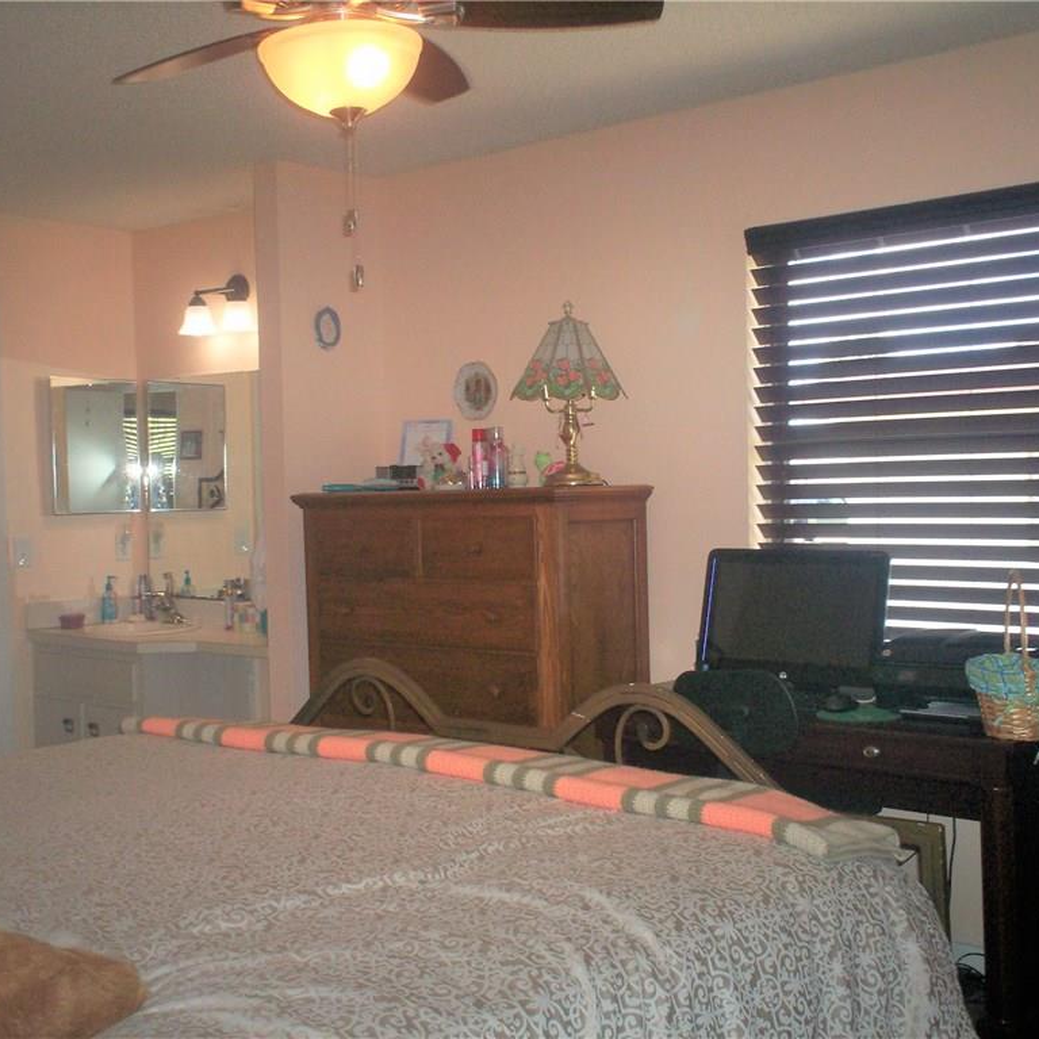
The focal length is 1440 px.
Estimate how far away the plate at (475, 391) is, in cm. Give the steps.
Edge pixels: (475, 361), (475, 421)
Physical span ≈ 20.7 cm
Span in the image = 421 - 361 = 60 px
Distance = focal length · physical span / span in the image = 1440 · 20.7 / 60 = 496.8 cm
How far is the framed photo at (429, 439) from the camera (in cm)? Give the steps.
Edge pixels: (400, 439), (453, 439)
Physical span ≈ 18.1 cm
Span in the image = 453 - 400 = 53 px
Distance = focal length · physical span / span in the image = 1440 · 18.1 / 53 = 491.8 cm
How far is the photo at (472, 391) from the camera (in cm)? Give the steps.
Edge pixels: (475, 361), (475, 421)
Physical span ≈ 20.6 cm
Span in the image = 421 - 361 = 60 px
Distance = focal length · physical span / span in the image = 1440 · 20.6 / 60 = 494.4 cm
